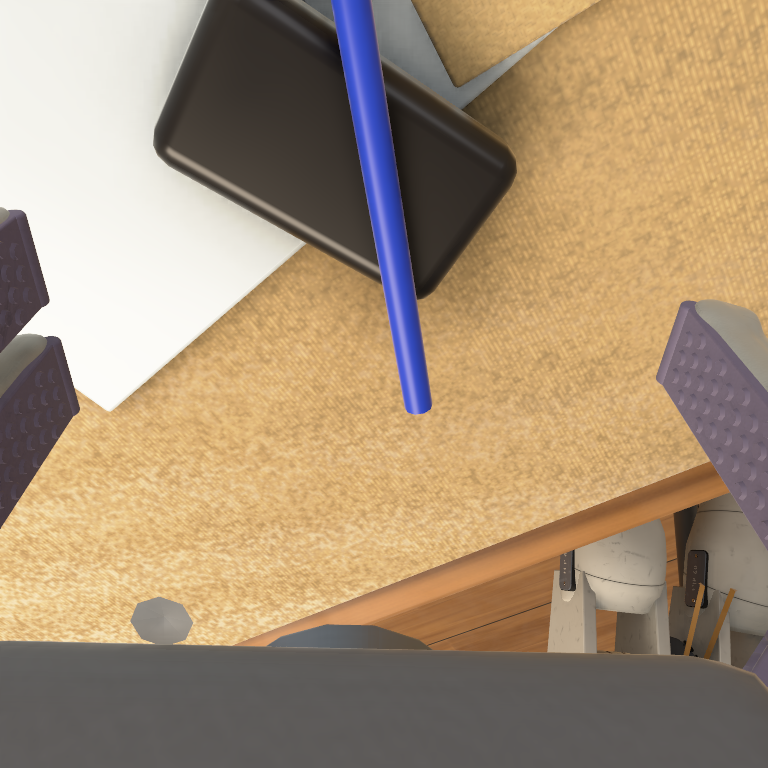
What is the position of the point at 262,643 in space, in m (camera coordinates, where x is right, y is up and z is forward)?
(-0.084, -0.180, 0.464)

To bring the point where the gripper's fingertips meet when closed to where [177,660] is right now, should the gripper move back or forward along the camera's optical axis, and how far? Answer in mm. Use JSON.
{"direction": "back", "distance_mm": 110}

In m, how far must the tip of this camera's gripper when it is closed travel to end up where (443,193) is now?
0.125

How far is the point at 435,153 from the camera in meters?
0.232

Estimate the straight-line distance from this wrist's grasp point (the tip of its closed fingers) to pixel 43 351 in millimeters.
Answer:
62

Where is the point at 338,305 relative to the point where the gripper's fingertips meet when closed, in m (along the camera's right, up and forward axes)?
(-0.017, 0.025, 0.172)

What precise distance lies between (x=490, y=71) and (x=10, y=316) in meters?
0.197

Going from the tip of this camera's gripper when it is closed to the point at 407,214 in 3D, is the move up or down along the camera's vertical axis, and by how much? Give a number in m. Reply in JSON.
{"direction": "up", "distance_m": 0.051}

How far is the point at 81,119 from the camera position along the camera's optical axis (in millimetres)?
251

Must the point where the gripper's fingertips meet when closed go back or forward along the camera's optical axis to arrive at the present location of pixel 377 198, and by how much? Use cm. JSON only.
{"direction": "forward", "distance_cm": 9.7}

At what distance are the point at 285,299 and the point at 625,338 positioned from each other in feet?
0.525

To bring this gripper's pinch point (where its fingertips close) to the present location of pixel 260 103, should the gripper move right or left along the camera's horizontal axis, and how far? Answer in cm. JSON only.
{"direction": "left", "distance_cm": 3.7}

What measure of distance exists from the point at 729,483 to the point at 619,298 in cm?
20.6

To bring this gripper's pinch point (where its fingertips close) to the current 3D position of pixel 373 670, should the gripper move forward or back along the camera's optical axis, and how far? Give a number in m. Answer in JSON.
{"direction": "back", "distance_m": 0.110}

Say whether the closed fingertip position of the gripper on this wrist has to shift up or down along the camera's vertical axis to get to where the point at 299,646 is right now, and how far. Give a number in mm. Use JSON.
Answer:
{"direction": "down", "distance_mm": 21}

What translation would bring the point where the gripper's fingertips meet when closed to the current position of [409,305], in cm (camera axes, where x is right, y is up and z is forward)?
(1.3, 1.9, 12.1)

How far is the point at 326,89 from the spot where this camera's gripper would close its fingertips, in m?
0.123

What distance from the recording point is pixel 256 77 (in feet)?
0.712

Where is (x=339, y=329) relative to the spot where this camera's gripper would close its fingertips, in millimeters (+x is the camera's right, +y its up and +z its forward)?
(-17, 14, 180)

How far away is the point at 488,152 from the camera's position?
0.234m
